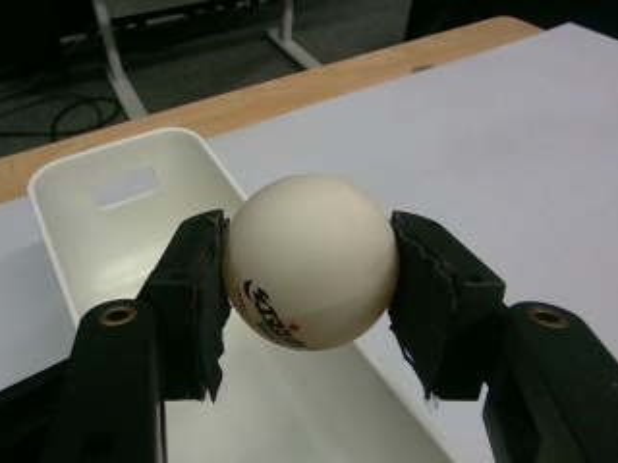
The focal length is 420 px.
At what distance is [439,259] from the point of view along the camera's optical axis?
8.4 centimetres

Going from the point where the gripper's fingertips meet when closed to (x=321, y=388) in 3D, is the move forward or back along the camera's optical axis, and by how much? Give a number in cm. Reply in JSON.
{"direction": "forward", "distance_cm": 10.5}

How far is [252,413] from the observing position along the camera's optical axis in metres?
0.232

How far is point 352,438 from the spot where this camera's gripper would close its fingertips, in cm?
13.5

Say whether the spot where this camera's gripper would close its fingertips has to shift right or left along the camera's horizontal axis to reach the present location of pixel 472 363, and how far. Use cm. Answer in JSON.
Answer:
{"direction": "right", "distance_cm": 3.2}

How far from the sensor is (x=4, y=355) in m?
0.242

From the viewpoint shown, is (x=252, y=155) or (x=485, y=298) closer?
(x=485, y=298)

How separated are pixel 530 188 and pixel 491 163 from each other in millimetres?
40

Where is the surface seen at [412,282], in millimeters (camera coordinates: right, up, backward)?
(22, -11, -91)

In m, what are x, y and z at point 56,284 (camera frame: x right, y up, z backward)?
(-0.177, -0.037, -0.278)

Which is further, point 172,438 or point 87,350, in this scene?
point 172,438

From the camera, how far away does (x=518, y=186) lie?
0.385 metres

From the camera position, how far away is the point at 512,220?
0.356 m

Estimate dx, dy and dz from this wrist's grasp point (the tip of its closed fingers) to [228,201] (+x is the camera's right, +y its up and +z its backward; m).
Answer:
(-0.044, 0.025, -0.119)

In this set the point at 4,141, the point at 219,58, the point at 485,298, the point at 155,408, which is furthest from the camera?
the point at 219,58

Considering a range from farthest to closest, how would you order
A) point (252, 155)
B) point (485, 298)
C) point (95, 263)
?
point (252, 155) → point (95, 263) → point (485, 298)

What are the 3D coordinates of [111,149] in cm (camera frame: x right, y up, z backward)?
(-11.6, 4.8, -23.5)

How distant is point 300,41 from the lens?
1952 mm

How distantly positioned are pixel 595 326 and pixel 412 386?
0.138 m

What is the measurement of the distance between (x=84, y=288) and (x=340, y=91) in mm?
373

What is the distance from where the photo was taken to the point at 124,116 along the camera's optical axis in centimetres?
149.7

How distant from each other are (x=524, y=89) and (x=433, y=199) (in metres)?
0.238

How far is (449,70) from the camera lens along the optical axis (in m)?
0.523

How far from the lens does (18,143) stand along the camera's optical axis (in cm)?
137.0

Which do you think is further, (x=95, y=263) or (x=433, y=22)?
(x=433, y=22)

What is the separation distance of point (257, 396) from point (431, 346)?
0.180 metres

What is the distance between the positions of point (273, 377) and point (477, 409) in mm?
118
